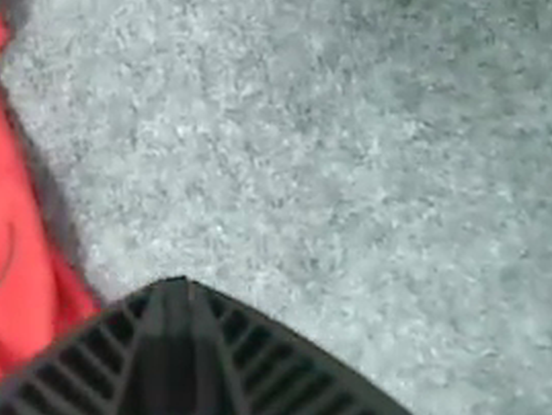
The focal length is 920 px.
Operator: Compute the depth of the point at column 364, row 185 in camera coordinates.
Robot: About 221 mm from the camera.
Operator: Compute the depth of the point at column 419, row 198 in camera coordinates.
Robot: About 220 mm from the camera.
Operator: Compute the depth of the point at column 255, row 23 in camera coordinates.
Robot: About 222 mm from the camera.
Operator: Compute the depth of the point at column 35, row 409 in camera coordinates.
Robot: About 103 mm from the camera.
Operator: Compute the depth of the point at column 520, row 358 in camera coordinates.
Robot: About 218 mm from the camera.
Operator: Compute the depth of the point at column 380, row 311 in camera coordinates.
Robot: About 223 mm from the camera.
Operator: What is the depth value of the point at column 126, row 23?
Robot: The depth is 226 mm.
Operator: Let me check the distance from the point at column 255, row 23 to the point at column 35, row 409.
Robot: About 138 mm, straight-line.
